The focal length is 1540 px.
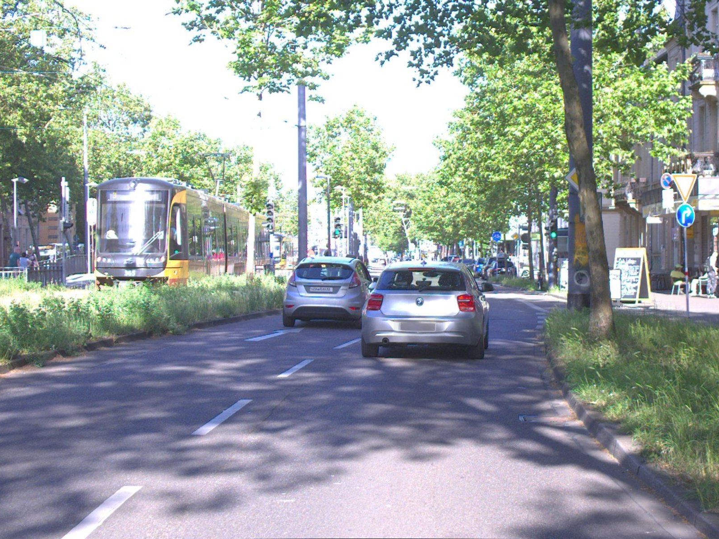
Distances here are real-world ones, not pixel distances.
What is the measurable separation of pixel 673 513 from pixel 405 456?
300 cm

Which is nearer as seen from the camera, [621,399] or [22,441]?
[22,441]

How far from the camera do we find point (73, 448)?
12044 millimetres

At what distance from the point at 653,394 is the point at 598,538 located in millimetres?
6593

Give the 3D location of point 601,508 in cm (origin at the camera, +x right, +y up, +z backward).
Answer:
(147, -144, -935)

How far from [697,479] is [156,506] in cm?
342

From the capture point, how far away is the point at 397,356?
2272cm

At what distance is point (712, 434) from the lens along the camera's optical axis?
10778 millimetres

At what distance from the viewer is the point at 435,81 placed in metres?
26.2

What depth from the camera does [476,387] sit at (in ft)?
58.0

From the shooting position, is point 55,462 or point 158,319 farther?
point 158,319

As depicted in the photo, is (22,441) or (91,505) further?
(22,441)

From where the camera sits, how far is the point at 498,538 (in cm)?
835

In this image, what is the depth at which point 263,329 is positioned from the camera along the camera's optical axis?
2965cm

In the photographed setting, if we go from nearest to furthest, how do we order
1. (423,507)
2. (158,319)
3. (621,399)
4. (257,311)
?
(423,507)
(621,399)
(158,319)
(257,311)

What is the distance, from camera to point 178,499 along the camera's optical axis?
9625 mm

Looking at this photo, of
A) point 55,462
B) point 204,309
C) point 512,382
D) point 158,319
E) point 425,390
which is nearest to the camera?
point 55,462

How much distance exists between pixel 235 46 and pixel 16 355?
23247 mm

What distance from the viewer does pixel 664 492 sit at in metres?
9.87

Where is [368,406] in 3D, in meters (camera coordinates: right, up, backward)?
(0.09, -1.38, -15.66)

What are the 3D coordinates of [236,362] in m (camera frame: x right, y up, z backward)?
(-1.67, -1.26, -20.99)

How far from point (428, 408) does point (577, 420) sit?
163cm

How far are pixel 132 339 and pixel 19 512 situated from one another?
49.4ft
